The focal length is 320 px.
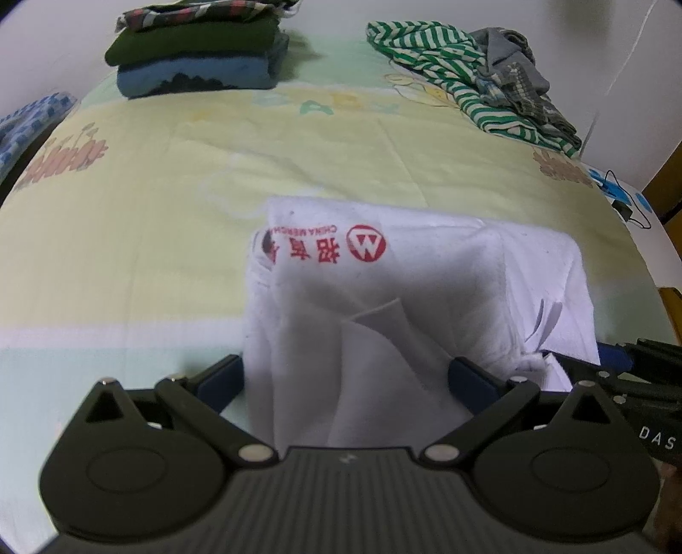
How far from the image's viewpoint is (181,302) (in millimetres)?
164

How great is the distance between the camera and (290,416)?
0.116 m

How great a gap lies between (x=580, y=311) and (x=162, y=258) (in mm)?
272

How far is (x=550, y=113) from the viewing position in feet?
1.289

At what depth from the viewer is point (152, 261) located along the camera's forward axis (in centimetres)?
17.4

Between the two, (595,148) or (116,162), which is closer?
(116,162)

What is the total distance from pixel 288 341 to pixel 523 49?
579mm

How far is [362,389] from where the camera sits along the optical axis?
0.116 meters

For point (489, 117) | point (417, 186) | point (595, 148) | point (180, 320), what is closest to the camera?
point (180, 320)

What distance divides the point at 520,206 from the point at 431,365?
225mm

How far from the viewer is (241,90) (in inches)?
12.10

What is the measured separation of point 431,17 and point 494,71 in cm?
22.1

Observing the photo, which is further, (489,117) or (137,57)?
(489,117)

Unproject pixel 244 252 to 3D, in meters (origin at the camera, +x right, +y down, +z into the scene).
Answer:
(-0.067, -0.020, 0.190)

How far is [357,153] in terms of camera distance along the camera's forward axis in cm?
26.8

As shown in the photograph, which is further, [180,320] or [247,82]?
[247,82]

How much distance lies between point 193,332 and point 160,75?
1.031 ft

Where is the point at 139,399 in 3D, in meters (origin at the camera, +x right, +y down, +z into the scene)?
(-0.065, 0.036, 0.077)

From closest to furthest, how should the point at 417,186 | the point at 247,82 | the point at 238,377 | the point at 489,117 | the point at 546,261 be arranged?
the point at 238,377, the point at 546,261, the point at 417,186, the point at 247,82, the point at 489,117

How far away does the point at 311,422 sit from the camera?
11.6 centimetres

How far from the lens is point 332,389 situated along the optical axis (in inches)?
4.71

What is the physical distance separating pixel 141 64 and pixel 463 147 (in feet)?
1.264

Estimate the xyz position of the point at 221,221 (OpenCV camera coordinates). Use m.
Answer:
(-0.088, -0.042, 0.200)
